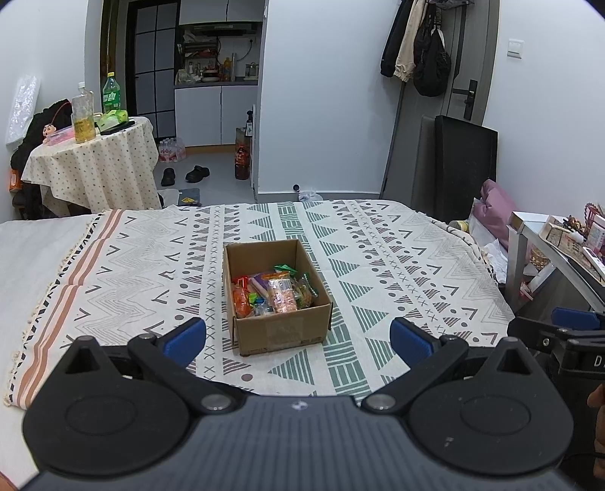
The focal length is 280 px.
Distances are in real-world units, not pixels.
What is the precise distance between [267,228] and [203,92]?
7.687 ft

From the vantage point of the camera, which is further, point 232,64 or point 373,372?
point 232,64

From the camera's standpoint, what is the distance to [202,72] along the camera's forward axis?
2.42 meters

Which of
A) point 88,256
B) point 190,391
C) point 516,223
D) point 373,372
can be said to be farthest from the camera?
point 88,256

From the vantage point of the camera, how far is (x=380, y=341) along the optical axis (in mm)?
497

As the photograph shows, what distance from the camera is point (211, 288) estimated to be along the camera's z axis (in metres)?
0.58

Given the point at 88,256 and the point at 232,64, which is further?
the point at 232,64

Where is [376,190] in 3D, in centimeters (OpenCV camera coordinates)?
(59.6, -47.6, 205.3)

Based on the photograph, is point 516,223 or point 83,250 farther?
point 83,250

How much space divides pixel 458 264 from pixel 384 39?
155.4cm

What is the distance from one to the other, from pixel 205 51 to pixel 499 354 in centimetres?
348.2

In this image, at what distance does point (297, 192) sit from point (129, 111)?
252.9 centimetres

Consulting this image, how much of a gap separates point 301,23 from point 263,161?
0.94 m

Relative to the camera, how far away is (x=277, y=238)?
0.78 m

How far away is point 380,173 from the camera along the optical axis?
196.8cm

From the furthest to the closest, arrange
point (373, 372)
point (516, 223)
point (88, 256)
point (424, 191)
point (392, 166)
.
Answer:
point (392, 166)
point (424, 191)
point (88, 256)
point (516, 223)
point (373, 372)

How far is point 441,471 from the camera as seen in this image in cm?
3.5

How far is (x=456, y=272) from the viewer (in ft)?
2.19

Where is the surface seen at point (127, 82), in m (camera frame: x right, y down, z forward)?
(-2.024, -2.015, 2.428)

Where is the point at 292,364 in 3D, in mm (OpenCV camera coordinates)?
(-10, 188, 448)

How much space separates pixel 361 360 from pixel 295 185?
1606mm

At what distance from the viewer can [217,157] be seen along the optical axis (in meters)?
2.61

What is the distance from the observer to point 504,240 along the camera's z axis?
757mm
